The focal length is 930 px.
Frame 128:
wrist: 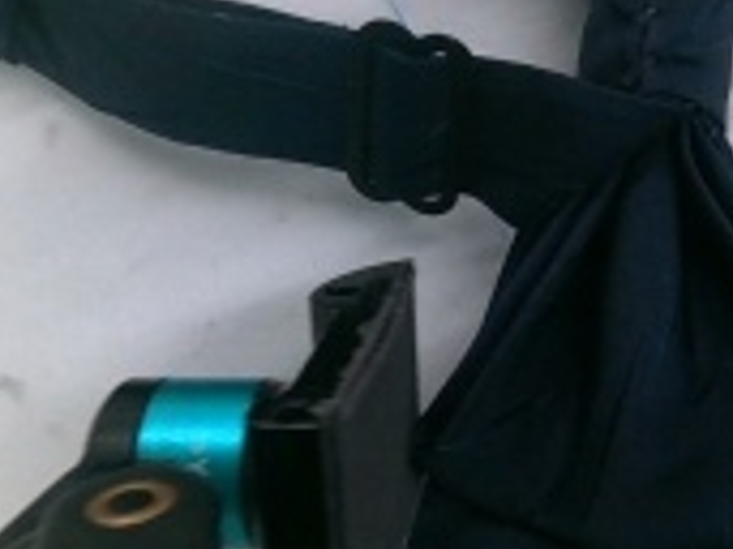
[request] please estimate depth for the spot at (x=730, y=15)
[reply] approximately 0.090 m
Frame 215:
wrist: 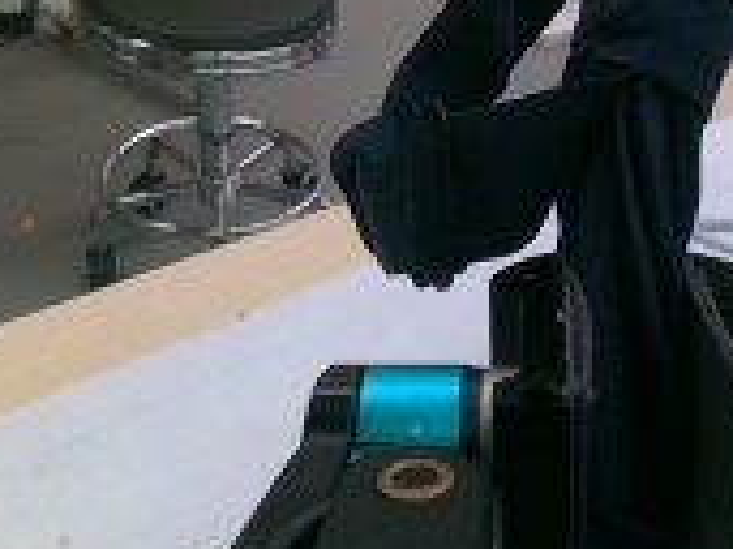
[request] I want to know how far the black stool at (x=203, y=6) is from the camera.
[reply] approximately 1.208 m
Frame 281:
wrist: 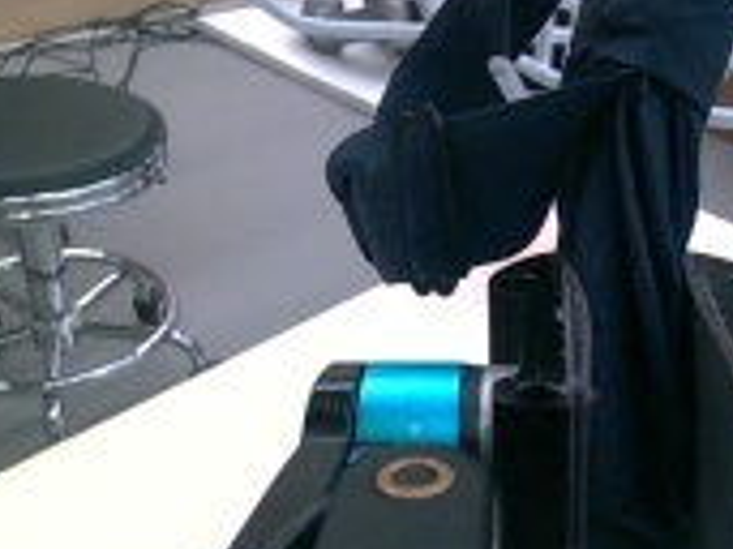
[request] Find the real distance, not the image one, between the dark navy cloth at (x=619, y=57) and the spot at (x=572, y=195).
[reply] approximately 0.014 m
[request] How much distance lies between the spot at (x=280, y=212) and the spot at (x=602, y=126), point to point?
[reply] approximately 1.819 m
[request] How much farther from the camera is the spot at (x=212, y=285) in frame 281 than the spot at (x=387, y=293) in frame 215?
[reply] 1.260 m
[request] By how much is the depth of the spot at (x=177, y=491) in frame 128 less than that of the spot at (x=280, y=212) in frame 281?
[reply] 1.828 m
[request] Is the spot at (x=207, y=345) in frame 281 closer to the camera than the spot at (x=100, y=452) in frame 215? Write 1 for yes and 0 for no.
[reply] 0
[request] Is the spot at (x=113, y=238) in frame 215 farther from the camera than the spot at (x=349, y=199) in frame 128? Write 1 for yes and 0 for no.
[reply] 1
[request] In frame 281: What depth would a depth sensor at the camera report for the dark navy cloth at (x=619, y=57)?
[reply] approximately 0.086 m
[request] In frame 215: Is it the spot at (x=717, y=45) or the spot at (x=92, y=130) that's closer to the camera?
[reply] the spot at (x=717, y=45)
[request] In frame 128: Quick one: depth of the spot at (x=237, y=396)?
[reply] approximately 0.076 m
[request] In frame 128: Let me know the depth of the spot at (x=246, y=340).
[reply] approximately 0.116 m
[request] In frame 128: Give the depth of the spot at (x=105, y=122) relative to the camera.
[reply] approximately 0.124 m
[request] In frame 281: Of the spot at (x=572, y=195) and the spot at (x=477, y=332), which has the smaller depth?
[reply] the spot at (x=572, y=195)
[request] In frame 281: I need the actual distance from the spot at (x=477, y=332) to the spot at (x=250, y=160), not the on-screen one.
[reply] approximately 1.643 m
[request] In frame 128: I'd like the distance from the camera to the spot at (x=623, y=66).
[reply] approximately 0.093 m
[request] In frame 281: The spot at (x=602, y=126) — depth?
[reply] approximately 0.087 m
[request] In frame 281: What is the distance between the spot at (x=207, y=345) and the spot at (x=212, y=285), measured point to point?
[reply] approximately 0.178 m
